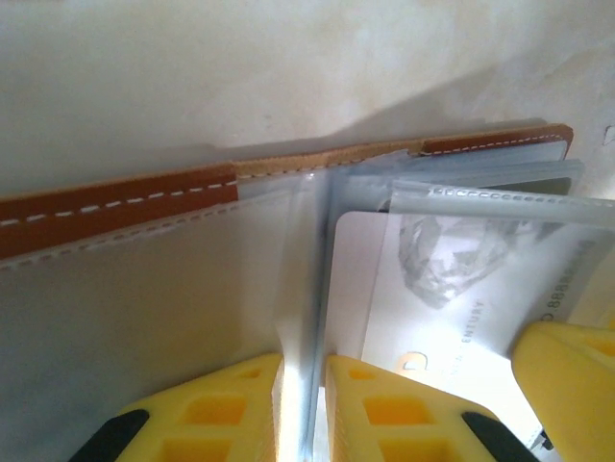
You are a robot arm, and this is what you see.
[request] what is distance of the spot at pixel x=594, y=243 to the camera
Use centimetres. Just the number.
[reply] 7.5
[request] What is the Euclidean distance between the spot at pixel x=594, y=243 and the spot at pixel x=241, y=243? Use centimetres. Just the number.
[reply] 7.0
[request] Under 3 centimetres from the camera, the spot at pixel x=301, y=83?
[reply] No
[request] How far off is the spot at pixel x=558, y=307 from whoever took this picture? Use centimetres. Just the number.
[reply] 8.4
